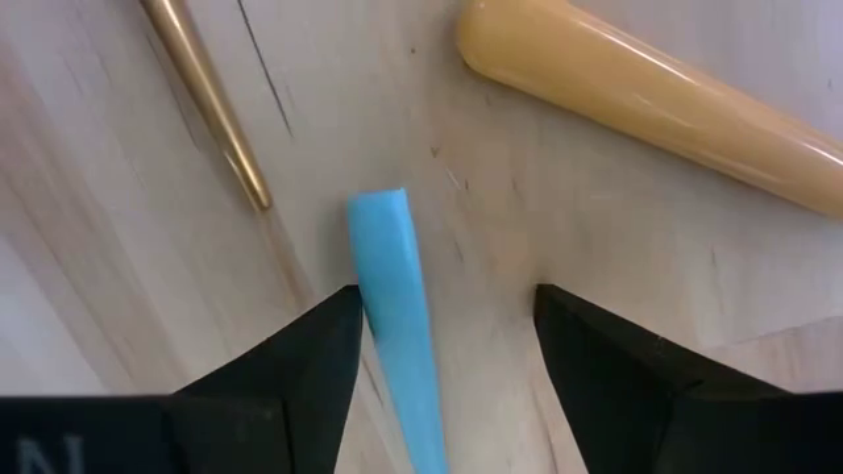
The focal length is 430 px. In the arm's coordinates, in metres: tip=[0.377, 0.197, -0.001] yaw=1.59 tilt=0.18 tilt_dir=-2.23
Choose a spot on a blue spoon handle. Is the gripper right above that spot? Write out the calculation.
Blue spoon handle: at (393, 296)
Where the gripper would land: (460, 304)
Offset right in the image ≈ -0.015 m
Offset up in the image ≈ 0.006 m
Image right, in the arm's axes = (cos(yaw), sin(yaw)) = (cos(1.59), sin(1.59)) = (-0.019, 1.000)
Image up, in the arm's axes = (-sin(yaw), cos(yaw)) = (-1.000, -0.019)
Move = offset right × image right + offset up × image up = -0.015 × (-0.019, 1.000) + 0.006 × (-1.000, -0.019) = (-0.006, -0.015) m
New position = tip + move = (0.377, 0.197) + (-0.006, -0.015) = (0.371, 0.182) m
Distance to move = √((-0.006)² + (-0.015)²) = 0.016 m
Lined up (within 0.02 m)? 0.016 < 0.02, so yes
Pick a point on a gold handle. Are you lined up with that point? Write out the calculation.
Gold handle: at (204, 107)
Where the gripper would land: (460, 304)
Offset right in the image ≈ -0.058 m
Offset up in the image ≈ 0.048 m
Image right, in the arm's axes = (cos(yaw), sin(yaw)) = (cos(1.59), sin(1.59)) = (-0.019, 1.000)
Image up, in the arm's axes = (-sin(yaw), cos(yaw)) = (-1.000, -0.019)
Move = offset right × image right + offset up × image up = -0.058 × (-0.019, 1.000) + 0.048 × (-1.000, -0.019) = (-0.047, -0.059) m
New position = tip + move = (0.377, 0.197) + (-0.047, -0.059) = (0.330, 0.138) m
Distance to move = √((-0.047)² + (-0.059)²) = 0.075 m
Lined up (within 0.02 m)? 0.075 ≥ 0.02, so no
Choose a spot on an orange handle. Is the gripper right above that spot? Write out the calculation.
Orange handle: at (659, 91)
Where the gripper would land: (460, 304)
Offset right in the image ≈ 0.038 m
Offset up in the image ≈ 0.051 m
Image right, in the arm's axes = (cos(yaw), sin(yaw)) = (cos(1.59), sin(1.59)) = (-0.019, 1.000)
Image up, in the arm's axes = (-sin(yaw), cos(yaw)) = (-1.000, -0.019)
Move = offset right × image right + offset up × image up = 0.038 × (-0.019, 1.000) + 0.051 × (-1.000, -0.019) = (-0.052, 0.037) m
New position = tip + move = (0.377, 0.197) + (-0.052, 0.037) = (0.325, 0.234) m
Distance to move = √((-0.052)² + 0.037²) = 0.064 m
Lined up (within 0.02 m)? 0.064 ≥ 0.02, so no
